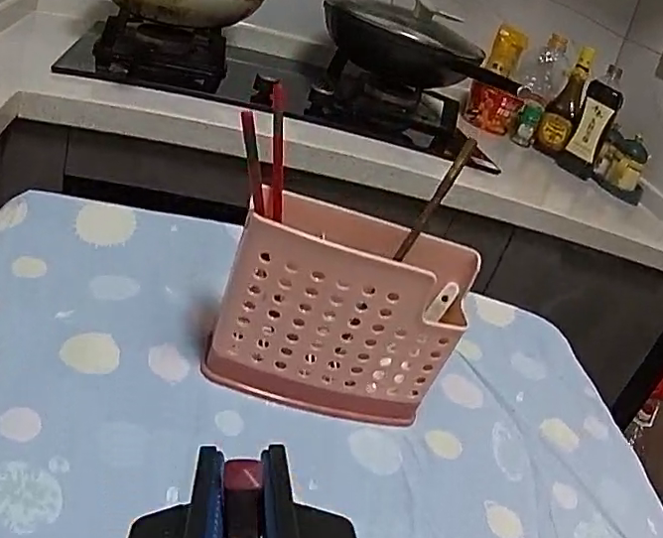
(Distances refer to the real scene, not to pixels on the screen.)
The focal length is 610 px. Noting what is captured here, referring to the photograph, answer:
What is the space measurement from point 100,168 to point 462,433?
59.8 centimetres

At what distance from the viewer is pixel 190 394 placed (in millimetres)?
441

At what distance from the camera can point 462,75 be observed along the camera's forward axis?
3.515 ft

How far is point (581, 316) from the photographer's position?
1133 millimetres

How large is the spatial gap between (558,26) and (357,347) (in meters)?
1.30

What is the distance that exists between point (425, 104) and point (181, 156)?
1.928ft

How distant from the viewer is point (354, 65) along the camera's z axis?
1.11m

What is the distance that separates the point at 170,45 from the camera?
3.253 ft

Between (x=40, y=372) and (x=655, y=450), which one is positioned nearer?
(x=40, y=372)

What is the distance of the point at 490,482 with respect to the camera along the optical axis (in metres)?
0.47

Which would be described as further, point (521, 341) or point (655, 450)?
point (655, 450)

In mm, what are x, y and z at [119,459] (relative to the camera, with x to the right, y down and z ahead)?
(-136, 124, 366)

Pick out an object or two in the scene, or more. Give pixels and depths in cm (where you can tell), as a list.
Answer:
- pink perforated utensil holder (340,326): 44.1 cm
- brown-handled utensil (435,201)
- blue spotted cloth (43,355): 41.3 cm

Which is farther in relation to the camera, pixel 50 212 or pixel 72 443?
pixel 50 212

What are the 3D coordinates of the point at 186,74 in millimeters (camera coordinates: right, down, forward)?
(-227, -316, 933)

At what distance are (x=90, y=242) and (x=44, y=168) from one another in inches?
12.35

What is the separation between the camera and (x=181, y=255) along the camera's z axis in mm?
579

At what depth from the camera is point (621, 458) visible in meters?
0.57
